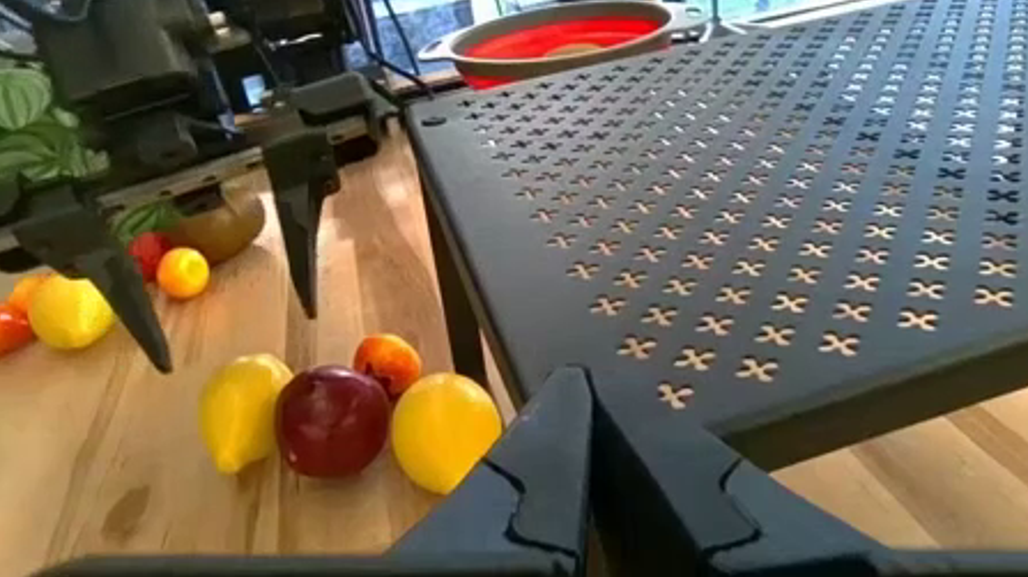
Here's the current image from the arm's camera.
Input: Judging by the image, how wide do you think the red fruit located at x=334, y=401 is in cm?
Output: 4.5 cm
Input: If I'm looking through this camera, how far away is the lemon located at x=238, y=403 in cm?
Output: 32.1 cm
